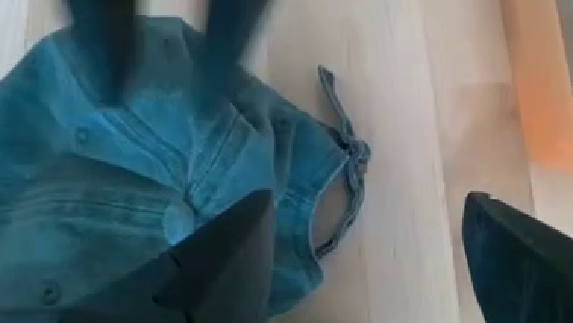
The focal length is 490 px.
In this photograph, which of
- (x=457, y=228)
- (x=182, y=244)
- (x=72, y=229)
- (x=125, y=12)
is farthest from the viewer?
(x=457, y=228)

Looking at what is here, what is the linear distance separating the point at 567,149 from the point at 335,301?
0.435ft

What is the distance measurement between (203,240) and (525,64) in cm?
23.0

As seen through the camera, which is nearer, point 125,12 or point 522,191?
point 125,12

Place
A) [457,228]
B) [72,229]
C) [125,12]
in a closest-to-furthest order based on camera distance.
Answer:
[125,12] < [72,229] < [457,228]

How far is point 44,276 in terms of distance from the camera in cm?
21.1

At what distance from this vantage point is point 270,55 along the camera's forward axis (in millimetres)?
278

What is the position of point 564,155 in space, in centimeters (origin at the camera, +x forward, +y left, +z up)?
(22.5, -13.4, 0.3)

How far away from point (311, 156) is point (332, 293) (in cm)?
7.0

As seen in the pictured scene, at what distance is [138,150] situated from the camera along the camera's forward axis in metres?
0.223

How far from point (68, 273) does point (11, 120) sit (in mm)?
72

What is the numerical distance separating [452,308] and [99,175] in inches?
7.08

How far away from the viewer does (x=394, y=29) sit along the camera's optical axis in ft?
0.909

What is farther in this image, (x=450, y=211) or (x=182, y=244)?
(x=450, y=211)

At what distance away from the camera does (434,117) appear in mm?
264

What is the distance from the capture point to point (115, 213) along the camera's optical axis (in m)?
0.220

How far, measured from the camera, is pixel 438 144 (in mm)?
261

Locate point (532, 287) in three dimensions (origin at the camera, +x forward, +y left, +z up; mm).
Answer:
(76, -40, -20)

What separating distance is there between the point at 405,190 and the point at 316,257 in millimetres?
59

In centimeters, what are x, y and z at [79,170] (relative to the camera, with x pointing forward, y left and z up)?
(22.6, 9.1, -0.4)

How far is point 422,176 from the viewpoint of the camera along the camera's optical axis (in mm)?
257

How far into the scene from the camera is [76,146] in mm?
228

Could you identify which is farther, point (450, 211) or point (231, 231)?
point (450, 211)
